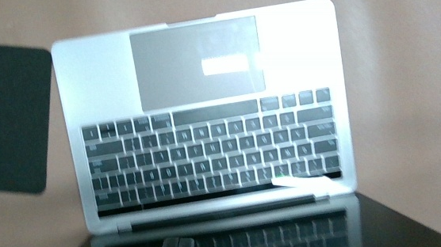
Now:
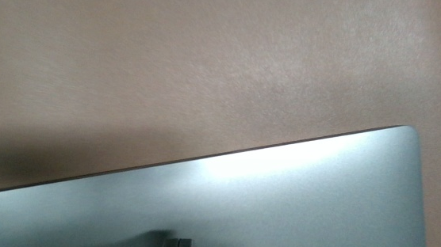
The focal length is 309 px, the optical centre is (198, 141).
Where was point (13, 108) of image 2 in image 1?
out of view
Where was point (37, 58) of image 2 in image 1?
out of view
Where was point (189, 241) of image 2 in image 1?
on the gripper
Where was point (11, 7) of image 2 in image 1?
out of view
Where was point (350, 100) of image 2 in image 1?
out of view
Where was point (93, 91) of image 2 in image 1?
out of view
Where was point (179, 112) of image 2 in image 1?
out of view
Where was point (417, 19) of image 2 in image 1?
out of view
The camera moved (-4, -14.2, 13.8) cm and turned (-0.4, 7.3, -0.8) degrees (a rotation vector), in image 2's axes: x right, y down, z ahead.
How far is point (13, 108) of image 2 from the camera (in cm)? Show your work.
Match in image 1: out of view, so can't triangulate
Estimated depth ~ 17.2 cm
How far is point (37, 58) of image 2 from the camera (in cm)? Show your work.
Match in image 1: out of view, so can't triangulate
Estimated depth ~ 17.1 cm
